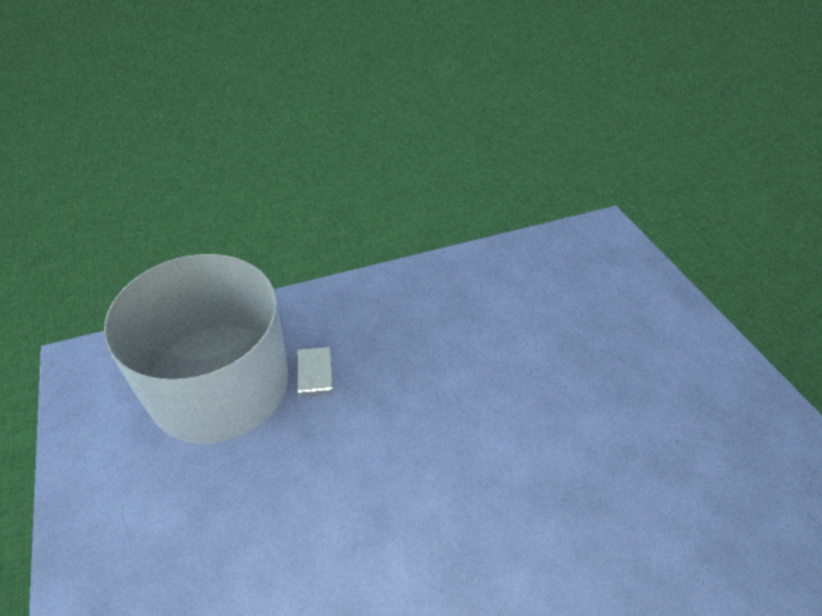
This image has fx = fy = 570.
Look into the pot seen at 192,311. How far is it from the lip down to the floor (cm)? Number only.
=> 12.1
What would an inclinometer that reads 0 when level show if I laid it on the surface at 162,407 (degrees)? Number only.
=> 89
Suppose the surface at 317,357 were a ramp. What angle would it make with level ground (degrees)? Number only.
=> 0
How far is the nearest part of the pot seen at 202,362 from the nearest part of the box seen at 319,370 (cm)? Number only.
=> 1.1
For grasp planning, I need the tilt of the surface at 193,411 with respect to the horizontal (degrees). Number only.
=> 89
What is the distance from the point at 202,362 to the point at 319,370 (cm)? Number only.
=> 14.3
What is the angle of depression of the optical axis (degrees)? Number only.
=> 49
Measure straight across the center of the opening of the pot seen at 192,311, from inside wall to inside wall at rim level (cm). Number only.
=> 16.4
